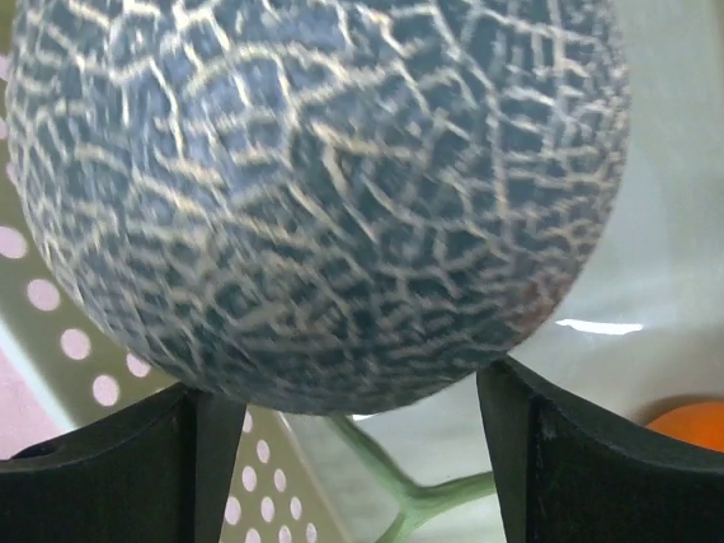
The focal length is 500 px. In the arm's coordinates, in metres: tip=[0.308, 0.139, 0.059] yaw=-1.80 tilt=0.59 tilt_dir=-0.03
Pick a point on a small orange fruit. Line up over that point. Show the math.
Small orange fruit: pixel (714, 426)
Spot straight below the gripper: (379, 310)
Error right in the picture ≈ 0.111 m
Error up in the picture ≈ -0.024 m
Picture right, in the arm's axes = (cos(yaw), sin(yaw)) = (cos(-1.80), sin(-1.80)) = (-0.227, -0.974)
Picture up, in the arm's axes = (-sin(yaw), cos(yaw)) = (0.974, -0.227)
Move = error right × picture right + error up × picture up = 0.111 × (-0.227, -0.974) + (-0.024) × (0.974, -0.227) = (-0.049, -0.103) m
Target = tip + move = (0.308, 0.139) + (-0.049, -0.103) = (0.259, 0.036) m
Distance to move = √((-0.049)² + (-0.103)²) = 0.114 m
Lined up before the move (within 0.02 m)? 0.114 ≥ 0.02, so no
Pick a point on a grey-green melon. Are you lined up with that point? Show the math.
Grey-green melon: pixel (314, 185)
Spot straight below the gripper: (379, 310)
Error right in the picture ≈ 0.004 m
Error up in the picture ≈ 0.056 m
Picture right, in the arm's axes = (cos(yaw), sin(yaw)) = (cos(-1.80), sin(-1.80)) = (-0.227, -0.974)
Picture up, in the arm's axes = (-sin(yaw), cos(yaw)) = (0.974, -0.227)
Move = error right × picture right + error up × picture up = 0.004 × (-0.227, -0.974) + 0.056 × (0.974, -0.227) = (0.054, -0.017) m
Target = tip + move = (0.308, 0.139) + (0.054, -0.017) = (0.362, 0.122) m
Distance to move = √(0.054² + (-0.017)²) = 0.057 m
Lined up (within 0.02 m)? 0.057 ≥ 0.02, so no
